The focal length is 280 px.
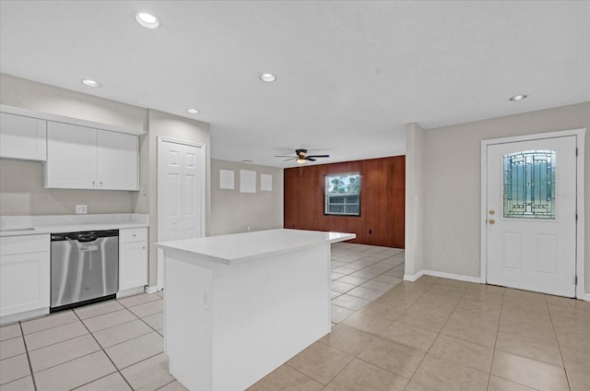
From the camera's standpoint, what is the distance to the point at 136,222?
3.84m

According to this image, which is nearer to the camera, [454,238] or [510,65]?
[510,65]

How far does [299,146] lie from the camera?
648cm

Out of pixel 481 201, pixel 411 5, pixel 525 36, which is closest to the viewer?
pixel 411 5

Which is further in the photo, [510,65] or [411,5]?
[510,65]

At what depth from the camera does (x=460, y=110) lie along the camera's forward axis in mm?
3764

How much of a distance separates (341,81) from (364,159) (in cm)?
546

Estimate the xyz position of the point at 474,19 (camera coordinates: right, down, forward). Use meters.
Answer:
(1.23, -1.21, 1.91)

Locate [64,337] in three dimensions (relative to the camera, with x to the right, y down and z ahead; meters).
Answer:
(-2.09, 1.28, 2.52)

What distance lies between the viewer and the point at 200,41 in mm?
2184

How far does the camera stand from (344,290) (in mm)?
3908

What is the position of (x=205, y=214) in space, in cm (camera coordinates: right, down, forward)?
(-138, 29, 429)

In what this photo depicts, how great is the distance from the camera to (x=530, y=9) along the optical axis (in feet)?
5.94

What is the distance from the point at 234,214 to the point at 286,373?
7229 millimetres

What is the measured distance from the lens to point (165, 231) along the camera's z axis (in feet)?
12.6

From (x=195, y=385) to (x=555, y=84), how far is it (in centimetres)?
430

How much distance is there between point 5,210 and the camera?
3066 mm

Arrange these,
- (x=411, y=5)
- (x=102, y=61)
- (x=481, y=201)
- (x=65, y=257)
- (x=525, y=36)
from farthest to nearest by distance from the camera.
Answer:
(x=481, y=201), (x=65, y=257), (x=102, y=61), (x=525, y=36), (x=411, y=5)

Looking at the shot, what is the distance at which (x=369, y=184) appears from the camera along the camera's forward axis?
8062 mm

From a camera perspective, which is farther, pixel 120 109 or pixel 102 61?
pixel 120 109

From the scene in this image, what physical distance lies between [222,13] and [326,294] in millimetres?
2383

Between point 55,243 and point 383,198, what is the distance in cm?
695

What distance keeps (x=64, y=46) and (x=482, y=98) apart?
13.9 ft
